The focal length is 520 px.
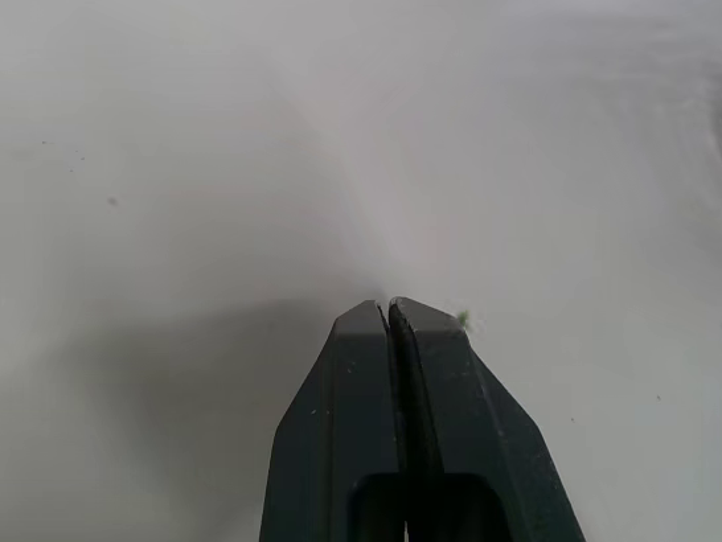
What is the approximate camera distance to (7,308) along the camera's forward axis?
8.6 cm

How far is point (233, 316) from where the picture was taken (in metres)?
0.097

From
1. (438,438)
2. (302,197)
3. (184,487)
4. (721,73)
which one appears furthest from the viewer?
(721,73)

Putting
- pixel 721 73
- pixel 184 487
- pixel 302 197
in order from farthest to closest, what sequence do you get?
pixel 721 73, pixel 302 197, pixel 184 487

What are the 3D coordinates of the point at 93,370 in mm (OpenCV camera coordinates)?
(-46, 17, 86)

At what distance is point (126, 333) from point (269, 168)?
0.146 ft

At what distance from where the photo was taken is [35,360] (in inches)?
3.35

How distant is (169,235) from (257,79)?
46 mm

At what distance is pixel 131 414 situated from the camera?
0.085 m

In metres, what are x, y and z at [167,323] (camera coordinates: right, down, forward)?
(-0.035, 0.009, 0.092)

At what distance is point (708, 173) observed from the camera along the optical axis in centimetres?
20.4

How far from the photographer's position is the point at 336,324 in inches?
3.38

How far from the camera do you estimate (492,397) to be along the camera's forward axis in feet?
0.221

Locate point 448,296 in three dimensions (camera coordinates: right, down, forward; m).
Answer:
(0.019, 0.006, 0.115)

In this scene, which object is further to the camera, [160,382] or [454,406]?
[160,382]

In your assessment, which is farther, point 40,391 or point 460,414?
point 40,391

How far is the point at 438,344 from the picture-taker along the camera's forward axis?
73mm

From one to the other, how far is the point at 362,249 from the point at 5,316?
0.067 meters

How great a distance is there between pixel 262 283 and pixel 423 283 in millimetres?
35

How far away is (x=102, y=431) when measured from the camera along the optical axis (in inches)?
3.29

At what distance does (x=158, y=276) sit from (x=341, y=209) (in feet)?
0.134

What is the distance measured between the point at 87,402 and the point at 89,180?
42mm

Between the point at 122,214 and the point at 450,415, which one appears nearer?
the point at 450,415
